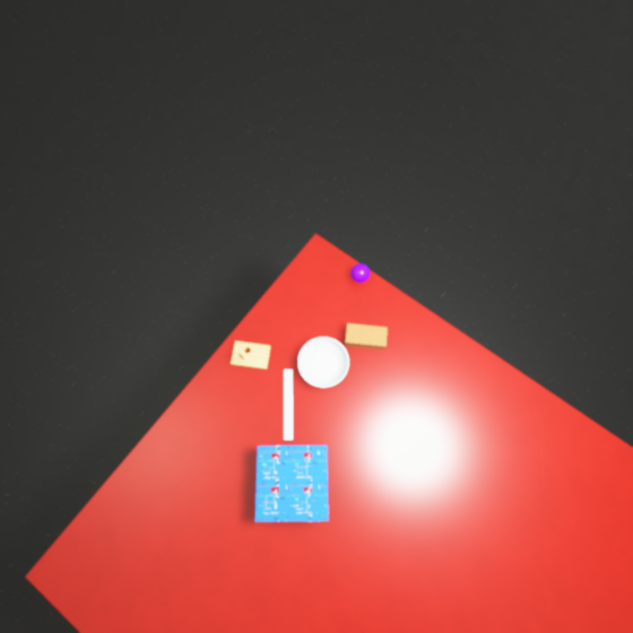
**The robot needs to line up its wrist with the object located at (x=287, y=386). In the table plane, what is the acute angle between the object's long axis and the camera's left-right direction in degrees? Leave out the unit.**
89

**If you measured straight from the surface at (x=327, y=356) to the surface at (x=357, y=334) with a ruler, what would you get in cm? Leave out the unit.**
8

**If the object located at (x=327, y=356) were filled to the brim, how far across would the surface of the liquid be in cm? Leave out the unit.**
10

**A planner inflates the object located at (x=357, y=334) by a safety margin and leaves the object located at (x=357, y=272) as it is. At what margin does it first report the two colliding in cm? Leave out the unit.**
11

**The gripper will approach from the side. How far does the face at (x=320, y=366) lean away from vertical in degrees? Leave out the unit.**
90

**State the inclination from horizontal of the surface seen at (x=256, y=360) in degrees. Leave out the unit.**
1

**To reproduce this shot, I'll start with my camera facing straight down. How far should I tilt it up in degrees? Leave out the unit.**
18

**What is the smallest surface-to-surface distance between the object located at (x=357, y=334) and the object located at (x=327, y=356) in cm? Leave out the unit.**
1

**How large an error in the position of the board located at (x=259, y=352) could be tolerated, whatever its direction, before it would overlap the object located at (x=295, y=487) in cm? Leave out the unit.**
16

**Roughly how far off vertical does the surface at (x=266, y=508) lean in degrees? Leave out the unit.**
90

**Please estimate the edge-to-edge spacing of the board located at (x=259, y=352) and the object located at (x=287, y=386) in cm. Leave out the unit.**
4

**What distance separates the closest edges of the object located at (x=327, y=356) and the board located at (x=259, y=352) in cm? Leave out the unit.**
7

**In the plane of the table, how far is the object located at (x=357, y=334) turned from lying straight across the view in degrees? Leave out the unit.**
6

